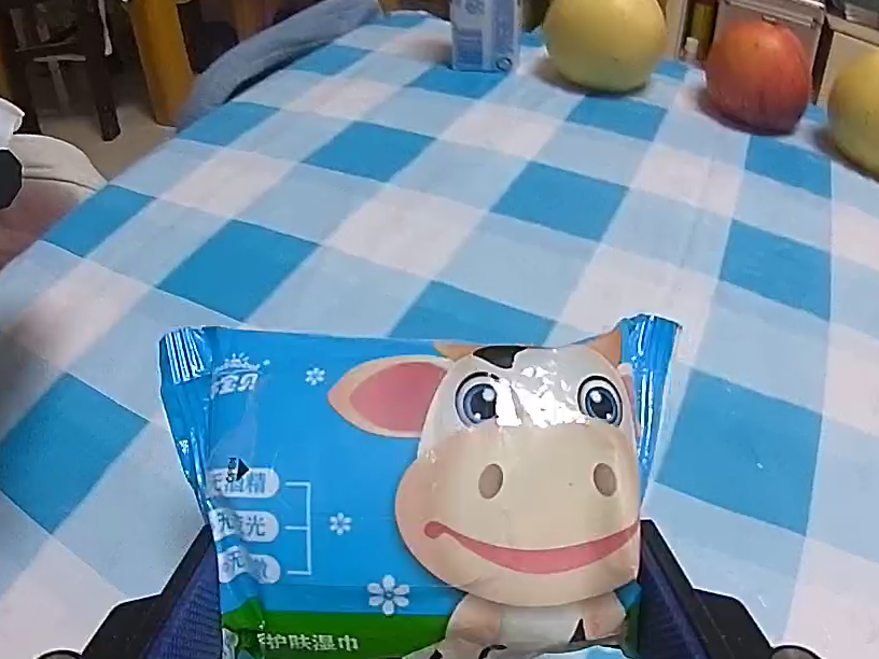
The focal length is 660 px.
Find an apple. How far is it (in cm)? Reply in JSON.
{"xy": [605, 19], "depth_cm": 36.5}
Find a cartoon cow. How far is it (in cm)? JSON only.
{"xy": [516, 501], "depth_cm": 10.3}
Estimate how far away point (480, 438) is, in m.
0.11
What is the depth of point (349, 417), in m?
0.11
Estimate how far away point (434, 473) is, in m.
0.10
